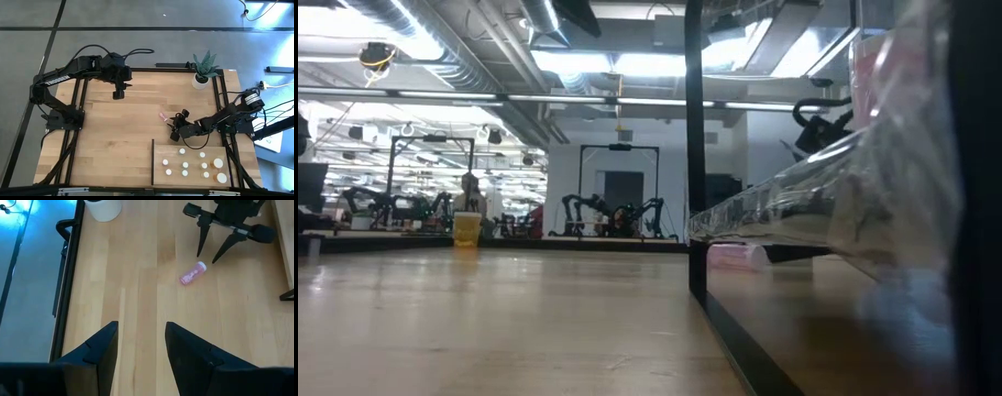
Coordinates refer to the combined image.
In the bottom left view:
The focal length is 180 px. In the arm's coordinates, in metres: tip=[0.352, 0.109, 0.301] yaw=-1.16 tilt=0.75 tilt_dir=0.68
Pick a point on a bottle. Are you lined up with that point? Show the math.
Bottle: at (193, 272)
Spot straight below the gripper: (166, 357)
Error right in the image ≈ 0.082 m
Error up in the image ≈ 0.193 m
Image right, in the arm's axes = (cos(yaw), sin(yaw)) = (cos(-1.16), sin(-1.16)) = (0.399, -0.917)
Image up, in the arm's axes = (-sin(yaw), cos(yaw)) = (0.917, 0.399)
Move = error right × image right + error up × image up = 0.082 × (0.399, -0.917) + 0.193 × (0.917, 0.399) = (0.210, 0.002) m
New position = tip + move = (0.352, 0.109) + (0.210, 0.002) = (0.562, 0.111) m
Length of the move = √(0.210² + 0.002²) = 0.210 m
Lined up (within 0.02 m)? 0.210 ≥ 0.02, so no
